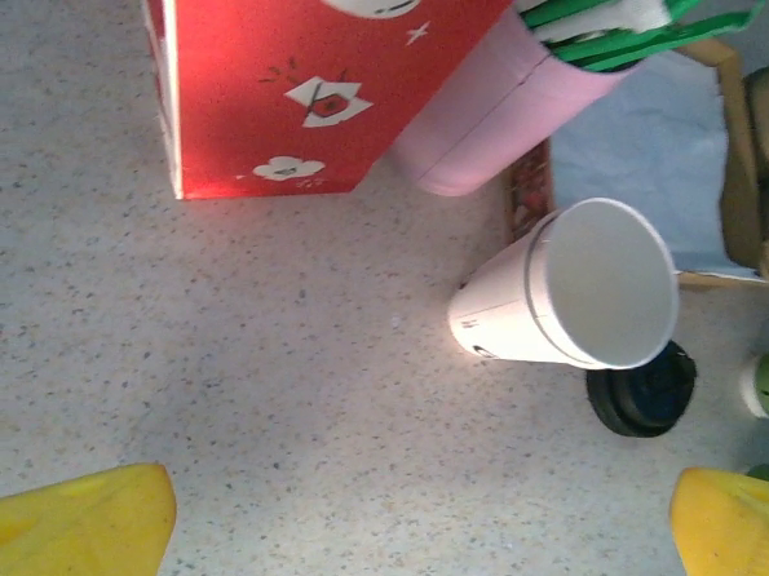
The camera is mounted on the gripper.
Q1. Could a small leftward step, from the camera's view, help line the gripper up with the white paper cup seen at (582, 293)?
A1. no

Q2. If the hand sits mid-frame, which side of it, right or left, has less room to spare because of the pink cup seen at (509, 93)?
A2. right

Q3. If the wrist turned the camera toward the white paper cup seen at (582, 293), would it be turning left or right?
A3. right

